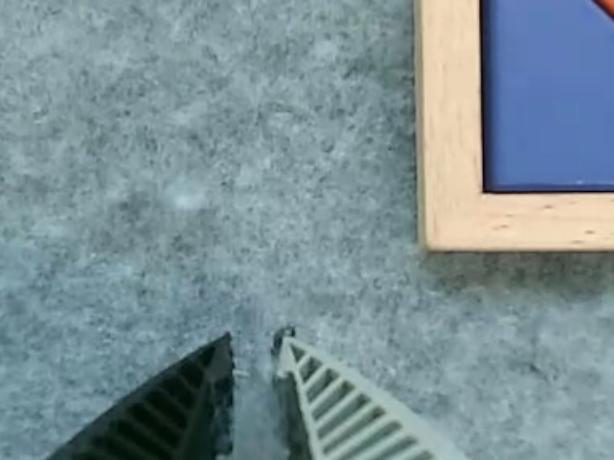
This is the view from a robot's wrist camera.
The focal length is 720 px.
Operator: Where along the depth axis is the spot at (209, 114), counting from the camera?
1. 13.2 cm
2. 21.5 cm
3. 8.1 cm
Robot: 1
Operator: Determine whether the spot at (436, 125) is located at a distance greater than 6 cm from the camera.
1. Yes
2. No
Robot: 1
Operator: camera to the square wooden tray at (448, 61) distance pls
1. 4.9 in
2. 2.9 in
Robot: 1
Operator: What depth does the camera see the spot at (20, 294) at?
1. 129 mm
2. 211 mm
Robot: 1
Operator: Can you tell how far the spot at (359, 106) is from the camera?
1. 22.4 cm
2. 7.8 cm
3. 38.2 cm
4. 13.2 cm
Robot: 4
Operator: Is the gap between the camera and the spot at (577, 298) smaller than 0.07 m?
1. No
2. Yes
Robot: 1
